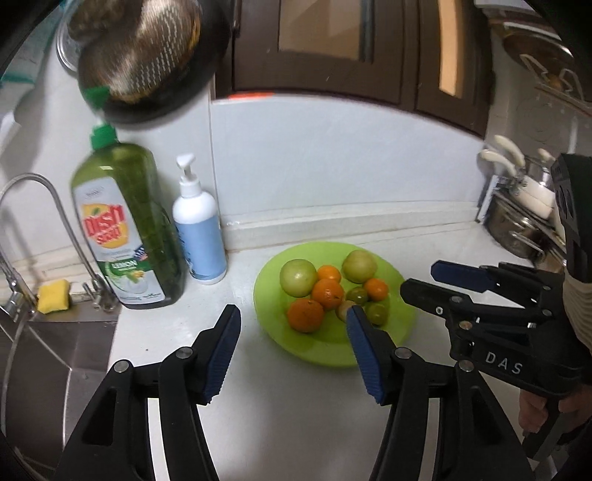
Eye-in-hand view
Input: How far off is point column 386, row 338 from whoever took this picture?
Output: About 0.085 metres.
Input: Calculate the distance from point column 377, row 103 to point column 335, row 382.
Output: About 0.481 metres.
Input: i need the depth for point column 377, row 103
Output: About 0.365 metres.
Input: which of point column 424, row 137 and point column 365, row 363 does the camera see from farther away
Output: Point column 424, row 137.
